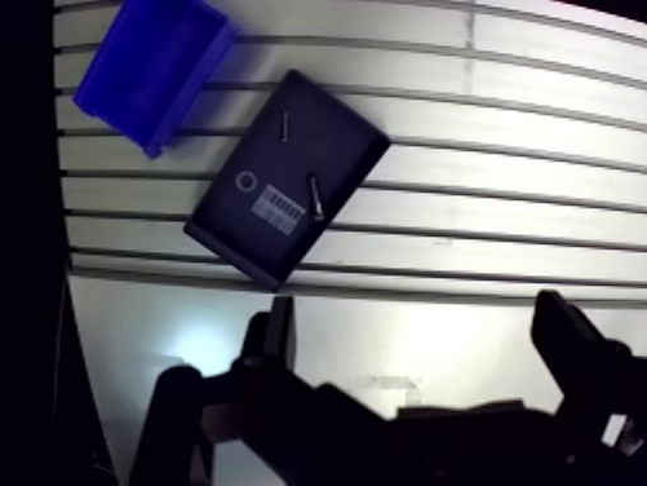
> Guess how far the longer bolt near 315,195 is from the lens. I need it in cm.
52.1 cm
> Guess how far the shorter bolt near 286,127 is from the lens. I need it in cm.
50.3 cm
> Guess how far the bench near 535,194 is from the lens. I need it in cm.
52.2 cm
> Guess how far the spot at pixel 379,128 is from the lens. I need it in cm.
48.5 cm
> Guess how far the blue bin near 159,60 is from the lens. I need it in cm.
49.0 cm
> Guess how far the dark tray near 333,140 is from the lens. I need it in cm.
50.9 cm
